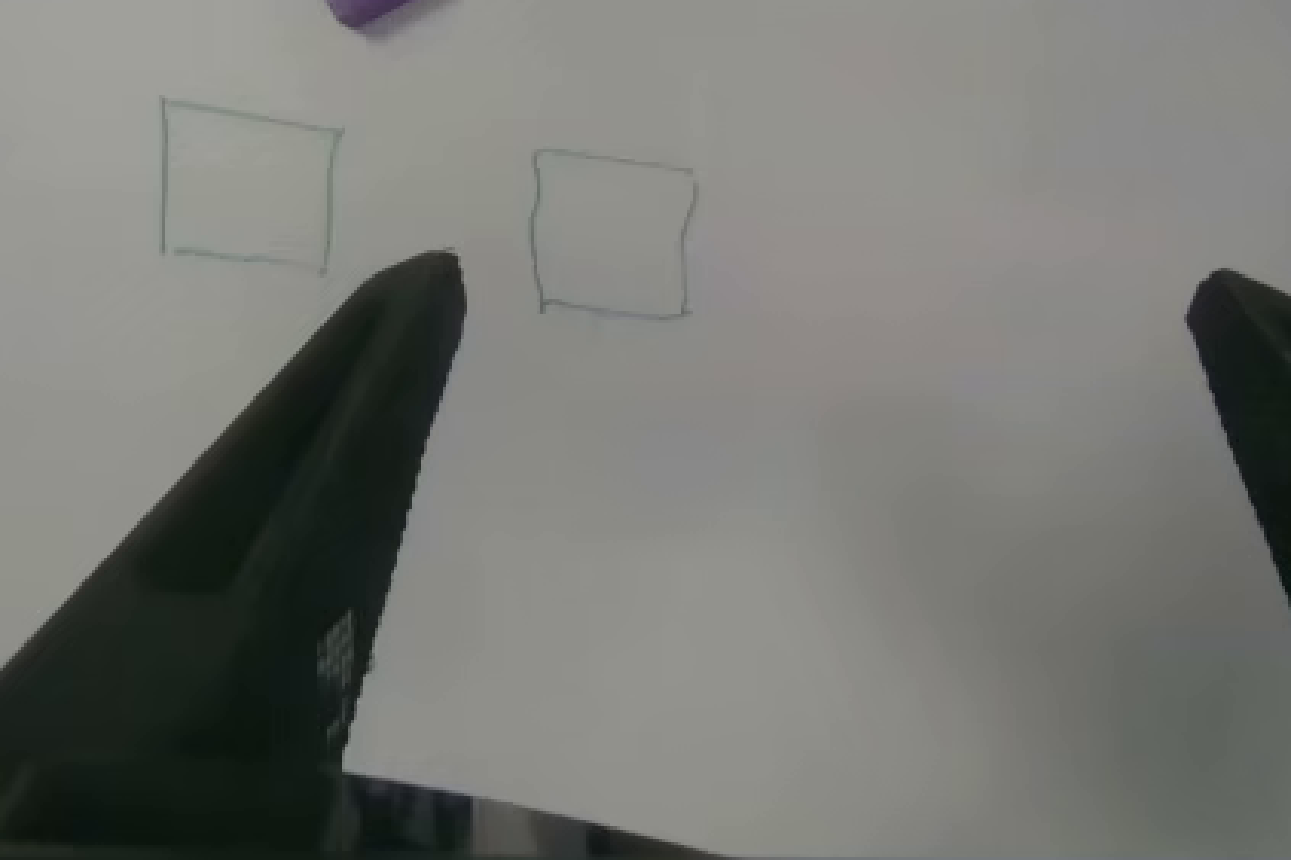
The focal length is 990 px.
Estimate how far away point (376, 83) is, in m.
0.30
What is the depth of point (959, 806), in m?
0.34
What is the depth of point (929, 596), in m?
0.34
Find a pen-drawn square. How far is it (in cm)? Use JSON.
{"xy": [245, 163], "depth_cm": 29.8}
